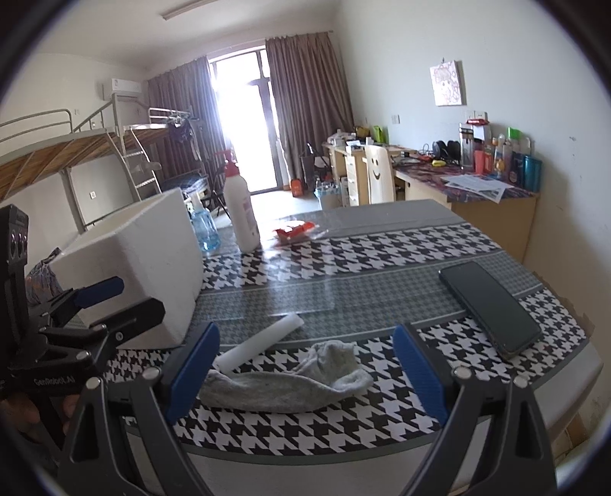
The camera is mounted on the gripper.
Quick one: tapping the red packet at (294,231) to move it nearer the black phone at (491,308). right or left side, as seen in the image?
left
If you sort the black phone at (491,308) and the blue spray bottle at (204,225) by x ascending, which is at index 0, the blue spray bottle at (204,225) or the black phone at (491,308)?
the blue spray bottle
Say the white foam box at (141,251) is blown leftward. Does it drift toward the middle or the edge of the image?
the edge
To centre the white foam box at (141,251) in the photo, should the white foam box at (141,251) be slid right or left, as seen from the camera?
right
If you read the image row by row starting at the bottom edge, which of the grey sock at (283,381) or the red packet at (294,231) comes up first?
the grey sock
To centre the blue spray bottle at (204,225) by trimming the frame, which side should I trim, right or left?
right
